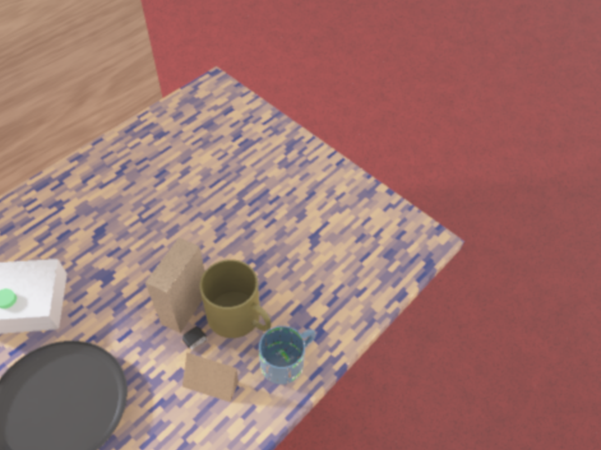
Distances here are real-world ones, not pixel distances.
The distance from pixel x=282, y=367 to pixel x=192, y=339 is 17.4 cm.
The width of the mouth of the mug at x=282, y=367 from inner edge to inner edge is 6.7 cm.
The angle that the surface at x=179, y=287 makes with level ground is 89 degrees.
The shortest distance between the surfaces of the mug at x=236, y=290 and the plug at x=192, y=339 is 1.4 cm.
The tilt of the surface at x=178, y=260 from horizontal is 1 degree.
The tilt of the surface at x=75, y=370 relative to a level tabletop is 0 degrees.
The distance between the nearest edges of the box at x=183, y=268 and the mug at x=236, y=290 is 1.6 cm.
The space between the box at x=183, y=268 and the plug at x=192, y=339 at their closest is 0.9 cm.
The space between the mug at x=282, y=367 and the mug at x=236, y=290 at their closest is 0.9 cm.
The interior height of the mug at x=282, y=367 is 6.3 cm.
